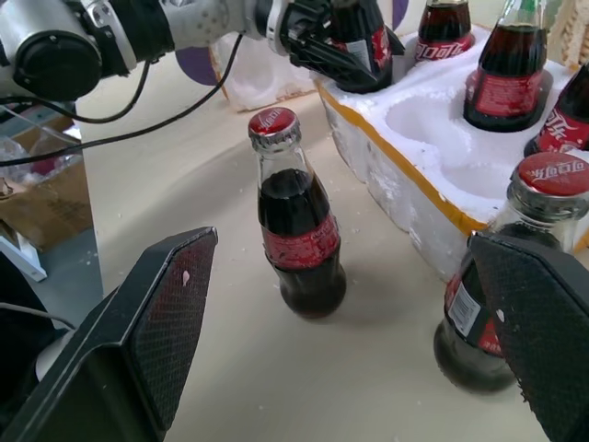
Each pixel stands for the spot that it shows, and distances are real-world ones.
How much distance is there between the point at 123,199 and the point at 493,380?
0.443 metres

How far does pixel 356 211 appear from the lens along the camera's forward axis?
37.4 centimetres

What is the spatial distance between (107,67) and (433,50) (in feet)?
0.962

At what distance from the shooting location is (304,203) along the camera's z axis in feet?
0.758

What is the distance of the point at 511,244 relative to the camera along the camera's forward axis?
8.3cm

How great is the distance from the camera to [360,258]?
33.9 cm

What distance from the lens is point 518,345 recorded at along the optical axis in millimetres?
77

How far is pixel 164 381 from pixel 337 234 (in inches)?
8.12

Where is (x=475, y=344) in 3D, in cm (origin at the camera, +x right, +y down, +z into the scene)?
(10.3, 6.9, 20.1)

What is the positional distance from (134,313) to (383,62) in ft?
1.032

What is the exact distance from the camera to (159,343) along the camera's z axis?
2.56 inches

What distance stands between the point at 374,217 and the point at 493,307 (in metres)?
0.278

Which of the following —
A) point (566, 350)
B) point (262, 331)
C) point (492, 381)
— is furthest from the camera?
point (262, 331)

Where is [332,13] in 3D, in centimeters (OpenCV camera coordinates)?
(3.5, -17.0, 29.6)

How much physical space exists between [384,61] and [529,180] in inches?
8.46

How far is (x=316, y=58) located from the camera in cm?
31.7

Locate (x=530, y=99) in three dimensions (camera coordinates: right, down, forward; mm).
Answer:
(183, -92, 275)

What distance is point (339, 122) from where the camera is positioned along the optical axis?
0.362 meters

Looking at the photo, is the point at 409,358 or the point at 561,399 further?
the point at 409,358

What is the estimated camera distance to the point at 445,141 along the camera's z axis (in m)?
0.311

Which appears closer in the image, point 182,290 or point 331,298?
point 182,290

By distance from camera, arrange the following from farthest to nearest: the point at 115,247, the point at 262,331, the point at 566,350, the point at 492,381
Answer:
the point at 115,247 > the point at 262,331 > the point at 492,381 > the point at 566,350

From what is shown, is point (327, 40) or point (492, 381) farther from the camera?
point (327, 40)
